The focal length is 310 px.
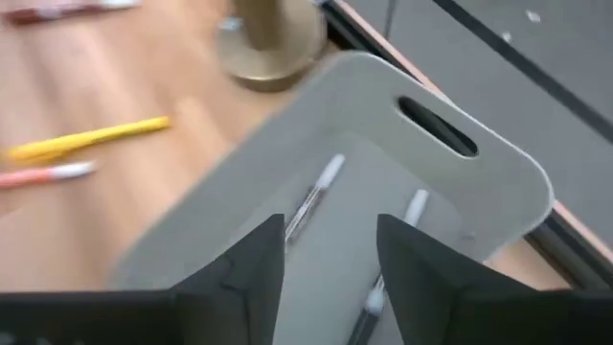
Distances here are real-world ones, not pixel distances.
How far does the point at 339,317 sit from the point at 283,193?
0.094 metres

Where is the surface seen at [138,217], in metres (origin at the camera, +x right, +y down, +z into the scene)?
(-0.128, 0.033, 0.239)

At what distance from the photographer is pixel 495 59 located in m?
0.896

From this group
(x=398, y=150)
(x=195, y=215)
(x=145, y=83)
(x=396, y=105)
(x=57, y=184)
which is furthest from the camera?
(x=145, y=83)

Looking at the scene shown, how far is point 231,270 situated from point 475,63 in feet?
3.384

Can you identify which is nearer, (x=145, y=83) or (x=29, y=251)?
(x=29, y=251)

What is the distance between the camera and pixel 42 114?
0.276 meters

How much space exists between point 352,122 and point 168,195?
0.507ft

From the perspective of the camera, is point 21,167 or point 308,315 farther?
point 21,167

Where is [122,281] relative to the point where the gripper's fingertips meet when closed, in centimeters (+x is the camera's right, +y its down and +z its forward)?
(-9.8, 3.3, 3.9)

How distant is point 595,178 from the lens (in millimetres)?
764

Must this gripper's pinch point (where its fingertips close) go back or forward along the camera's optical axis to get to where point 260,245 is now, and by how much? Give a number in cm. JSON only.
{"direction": "back", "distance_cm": 3.1}

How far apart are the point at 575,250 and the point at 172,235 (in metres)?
0.245

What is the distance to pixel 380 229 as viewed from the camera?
101mm

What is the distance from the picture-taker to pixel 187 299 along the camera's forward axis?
35 millimetres

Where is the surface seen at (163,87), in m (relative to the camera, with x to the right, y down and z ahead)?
(-0.127, -0.078, 0.280)

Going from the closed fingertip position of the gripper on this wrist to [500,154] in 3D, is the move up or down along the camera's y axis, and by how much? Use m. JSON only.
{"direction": "up", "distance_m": 0.029}

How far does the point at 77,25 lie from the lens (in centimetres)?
31.3

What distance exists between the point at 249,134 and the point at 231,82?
13.1 cm

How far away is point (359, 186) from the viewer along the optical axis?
234 mm

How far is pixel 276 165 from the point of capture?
0.210 meters

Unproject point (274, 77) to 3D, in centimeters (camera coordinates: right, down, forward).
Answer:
(-2.4, -8.0, 25.7)

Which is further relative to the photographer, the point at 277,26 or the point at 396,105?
the point at 277,26

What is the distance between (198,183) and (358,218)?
0.118 meters

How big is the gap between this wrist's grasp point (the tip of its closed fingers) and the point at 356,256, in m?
0.117

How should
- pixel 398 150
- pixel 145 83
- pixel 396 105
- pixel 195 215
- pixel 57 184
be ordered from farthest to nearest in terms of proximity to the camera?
pixel 145 83
pixel 57 184
pixel 398 150
pixel 396 105
pixel 195 215

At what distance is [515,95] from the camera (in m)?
0.854
